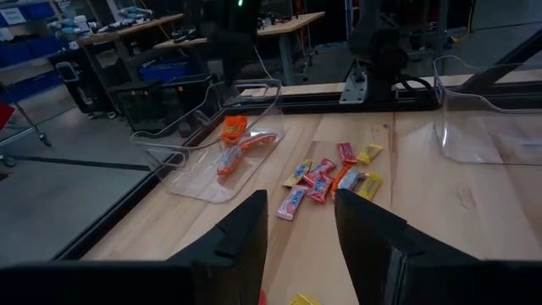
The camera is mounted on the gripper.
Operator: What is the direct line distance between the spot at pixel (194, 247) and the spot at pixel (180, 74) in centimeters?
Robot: 322.6
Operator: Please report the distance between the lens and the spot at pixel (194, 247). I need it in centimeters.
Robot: 6.3
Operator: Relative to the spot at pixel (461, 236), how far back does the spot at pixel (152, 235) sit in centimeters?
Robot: 9.6
